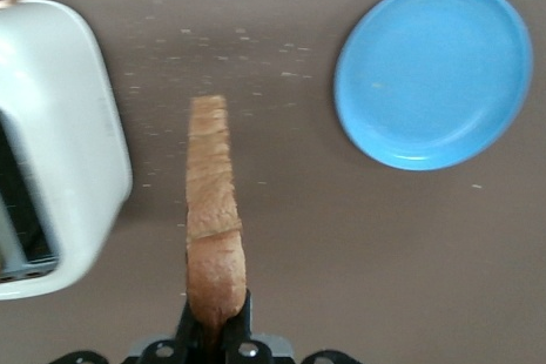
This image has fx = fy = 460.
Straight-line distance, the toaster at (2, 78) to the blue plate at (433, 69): 39.8 cm.
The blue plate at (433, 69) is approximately 19.9 cm in width.
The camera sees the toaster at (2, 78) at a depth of 29.9 cm.
